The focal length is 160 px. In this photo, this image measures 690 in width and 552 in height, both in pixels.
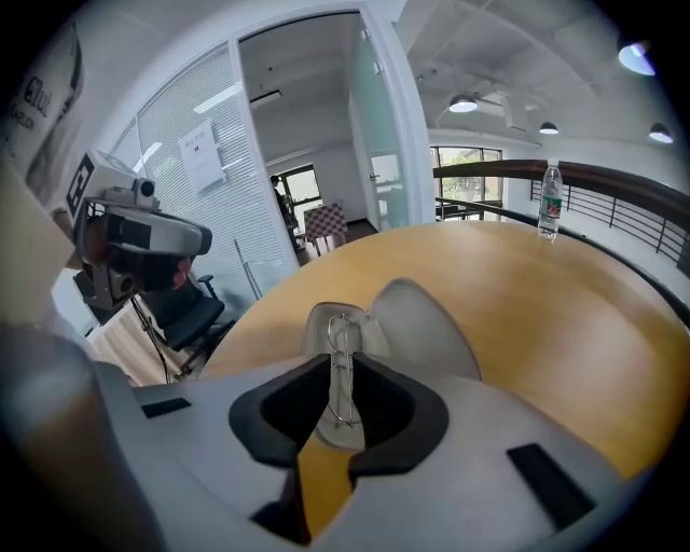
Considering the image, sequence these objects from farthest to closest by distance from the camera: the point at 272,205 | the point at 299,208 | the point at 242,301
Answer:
1. the point at 299,208
2. the point at 242,301
3. the point at 272,205

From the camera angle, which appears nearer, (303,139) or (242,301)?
(242,301)

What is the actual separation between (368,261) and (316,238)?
6.009 ft

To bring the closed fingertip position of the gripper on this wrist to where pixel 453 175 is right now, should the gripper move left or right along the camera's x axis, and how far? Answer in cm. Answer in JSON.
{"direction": "right", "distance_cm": 57.2}

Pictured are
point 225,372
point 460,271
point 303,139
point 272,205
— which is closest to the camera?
point 225,372

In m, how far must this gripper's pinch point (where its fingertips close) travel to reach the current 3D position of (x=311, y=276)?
0.271

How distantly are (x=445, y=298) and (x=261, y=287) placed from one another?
108.6 centimetres

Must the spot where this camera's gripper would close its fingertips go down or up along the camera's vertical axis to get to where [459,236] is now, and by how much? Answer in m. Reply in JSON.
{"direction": "up", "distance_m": 0.144}

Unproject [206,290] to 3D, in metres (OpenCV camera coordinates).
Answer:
(-1.090, 0.133, 1.039)

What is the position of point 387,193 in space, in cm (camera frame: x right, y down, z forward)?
(29.8, -57.8, 108.6)

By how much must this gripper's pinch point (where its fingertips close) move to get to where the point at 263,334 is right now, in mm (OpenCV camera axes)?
(-127, 47, 133)

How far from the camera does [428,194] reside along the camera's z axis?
77.6cm

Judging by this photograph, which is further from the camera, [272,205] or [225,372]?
[272,205]

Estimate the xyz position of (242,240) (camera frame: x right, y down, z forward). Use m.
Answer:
(-0.613, -0.192, 0.855)

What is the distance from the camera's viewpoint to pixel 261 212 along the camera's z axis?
0.774 metres

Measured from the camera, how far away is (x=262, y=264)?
93.4 cm

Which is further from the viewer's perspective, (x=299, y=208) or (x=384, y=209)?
(x=299, y=208)

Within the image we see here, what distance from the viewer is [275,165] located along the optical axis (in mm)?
2297

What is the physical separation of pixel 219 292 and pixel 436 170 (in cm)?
169.4

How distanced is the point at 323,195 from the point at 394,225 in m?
1.912

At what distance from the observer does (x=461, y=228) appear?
390 millimetres

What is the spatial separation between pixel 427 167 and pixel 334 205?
121.1 centimetres

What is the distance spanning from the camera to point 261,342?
0.226 metres

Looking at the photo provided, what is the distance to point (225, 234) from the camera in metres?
0.831

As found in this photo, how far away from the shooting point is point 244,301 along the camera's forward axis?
3.565 feet

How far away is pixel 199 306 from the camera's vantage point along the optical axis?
0.961 metres

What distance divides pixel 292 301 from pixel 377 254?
213 mm
